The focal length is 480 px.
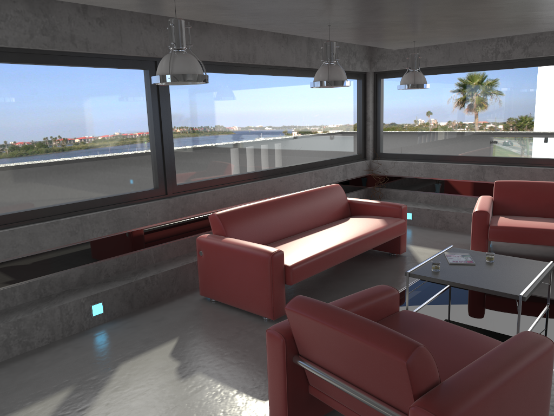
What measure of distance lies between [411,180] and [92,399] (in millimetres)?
6105

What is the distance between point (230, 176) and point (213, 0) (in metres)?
2.91

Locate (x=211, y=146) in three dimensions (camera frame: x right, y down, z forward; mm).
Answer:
(-798, -745, 5825)

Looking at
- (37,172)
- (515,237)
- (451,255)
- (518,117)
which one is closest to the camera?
(37,172)

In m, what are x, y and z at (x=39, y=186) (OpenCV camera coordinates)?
(-2.15, -0.20, 4.35)

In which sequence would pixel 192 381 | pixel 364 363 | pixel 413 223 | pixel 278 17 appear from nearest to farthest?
pixel 364 363
pixel 192 381
pixel 278 17
pixel 413 223

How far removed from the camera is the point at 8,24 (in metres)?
3.88

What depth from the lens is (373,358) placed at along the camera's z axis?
215 centimetres

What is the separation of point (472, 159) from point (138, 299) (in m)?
5.38

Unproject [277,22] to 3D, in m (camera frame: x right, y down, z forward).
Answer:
(0.01, -1.65, 4.27)

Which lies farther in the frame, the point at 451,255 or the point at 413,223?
the point at 413,223

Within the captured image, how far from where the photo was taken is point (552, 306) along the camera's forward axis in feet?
14.6

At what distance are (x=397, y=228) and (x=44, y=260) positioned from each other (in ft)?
12.5

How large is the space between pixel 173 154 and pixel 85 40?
147 centimetres

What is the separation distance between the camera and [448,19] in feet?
14.5

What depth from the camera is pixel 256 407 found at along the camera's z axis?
122 inches

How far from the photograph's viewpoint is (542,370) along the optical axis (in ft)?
7.85

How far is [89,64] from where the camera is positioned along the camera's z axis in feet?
14.8

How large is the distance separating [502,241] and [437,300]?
131 cm

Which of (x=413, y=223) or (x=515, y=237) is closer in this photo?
(x=515, y=237)

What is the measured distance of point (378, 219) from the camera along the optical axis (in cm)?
590

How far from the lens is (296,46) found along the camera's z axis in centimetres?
660
